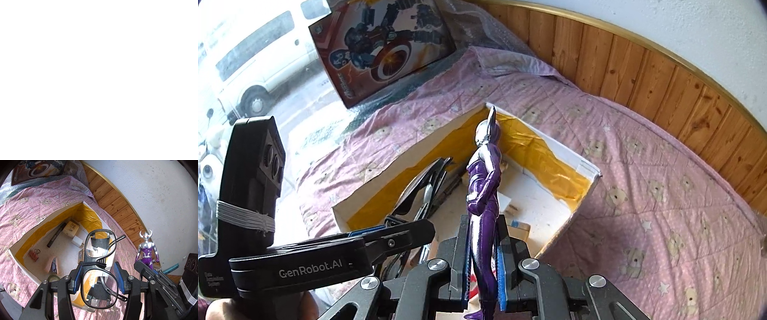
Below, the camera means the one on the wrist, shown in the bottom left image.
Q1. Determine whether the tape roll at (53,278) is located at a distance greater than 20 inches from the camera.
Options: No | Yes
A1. No

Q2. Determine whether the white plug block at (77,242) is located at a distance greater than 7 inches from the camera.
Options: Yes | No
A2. Yes

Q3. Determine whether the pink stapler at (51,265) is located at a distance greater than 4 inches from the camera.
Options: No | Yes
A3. Yes

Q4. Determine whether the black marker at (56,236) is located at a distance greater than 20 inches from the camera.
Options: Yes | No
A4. No

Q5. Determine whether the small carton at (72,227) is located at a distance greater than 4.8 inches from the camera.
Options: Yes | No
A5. Yes

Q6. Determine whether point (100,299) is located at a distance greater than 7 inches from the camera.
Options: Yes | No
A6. No

